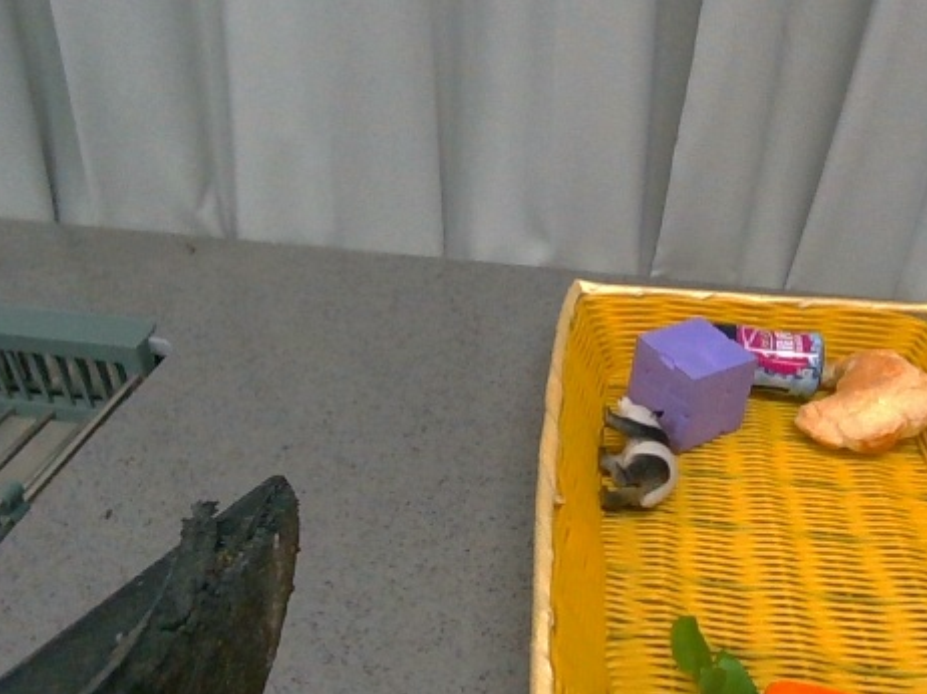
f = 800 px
[INFO] lateral gap to the yellow tray located at (x=815, y=560): Right by 144 mm
[INFO] fingertips to the yellow tray located at (x=815, y=560) along approach axis: 262 mm
